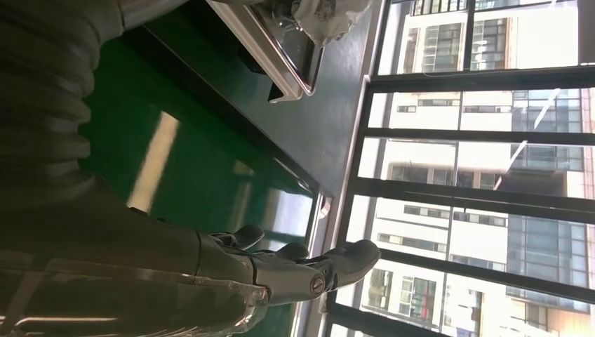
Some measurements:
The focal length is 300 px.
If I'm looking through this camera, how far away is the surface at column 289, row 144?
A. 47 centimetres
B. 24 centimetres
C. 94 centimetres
A
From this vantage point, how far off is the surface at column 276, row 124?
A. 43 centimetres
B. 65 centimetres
A
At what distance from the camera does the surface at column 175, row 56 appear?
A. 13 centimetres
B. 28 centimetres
B
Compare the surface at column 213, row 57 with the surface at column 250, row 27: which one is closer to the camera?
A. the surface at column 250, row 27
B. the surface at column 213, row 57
A
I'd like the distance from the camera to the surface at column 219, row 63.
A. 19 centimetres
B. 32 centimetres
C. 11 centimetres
B
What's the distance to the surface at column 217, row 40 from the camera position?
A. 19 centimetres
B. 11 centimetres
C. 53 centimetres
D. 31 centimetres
D
